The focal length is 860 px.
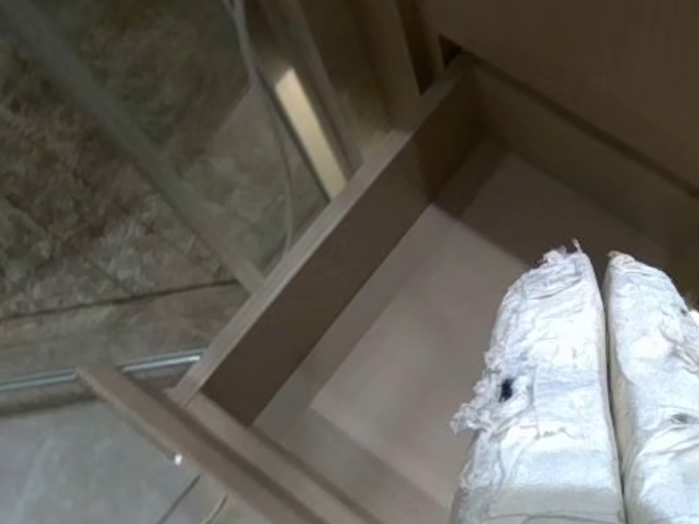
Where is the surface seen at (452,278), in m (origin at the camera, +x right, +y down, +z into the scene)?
(0.098, 0.016, 0.814)

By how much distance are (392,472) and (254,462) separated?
144mm

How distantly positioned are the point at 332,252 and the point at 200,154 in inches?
21.02

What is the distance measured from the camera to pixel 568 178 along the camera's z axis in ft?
2.626

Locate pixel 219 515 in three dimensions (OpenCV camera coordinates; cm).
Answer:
(-14.8, 29.9, 104.5)

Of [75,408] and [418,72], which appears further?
[75,408]

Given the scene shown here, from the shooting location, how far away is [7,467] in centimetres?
112.8

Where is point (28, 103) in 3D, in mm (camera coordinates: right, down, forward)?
(-432, -215, 1338)

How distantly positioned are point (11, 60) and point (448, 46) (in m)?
0.848

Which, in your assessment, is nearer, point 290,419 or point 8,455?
point 290,419

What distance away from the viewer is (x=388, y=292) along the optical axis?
2.703ft

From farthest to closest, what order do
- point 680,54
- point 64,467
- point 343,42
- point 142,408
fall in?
1. point 64,467
2. point 343,42
3. point 142,408
4. point 680,54

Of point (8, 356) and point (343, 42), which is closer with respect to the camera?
point (343, 42)

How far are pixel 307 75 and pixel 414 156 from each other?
122 mm

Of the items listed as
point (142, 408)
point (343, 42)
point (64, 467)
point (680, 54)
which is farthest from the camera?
point (64, 467)

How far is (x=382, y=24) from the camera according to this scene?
2.472 ft

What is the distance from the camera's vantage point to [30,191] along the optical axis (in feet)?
4.168

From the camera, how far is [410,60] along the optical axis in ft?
2.525

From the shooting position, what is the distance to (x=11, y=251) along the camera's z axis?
4.051ft

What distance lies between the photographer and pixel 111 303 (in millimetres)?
1165

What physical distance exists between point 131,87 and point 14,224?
0.805 ft

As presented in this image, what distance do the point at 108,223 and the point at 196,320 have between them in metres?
0.201

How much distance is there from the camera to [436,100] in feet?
2.475
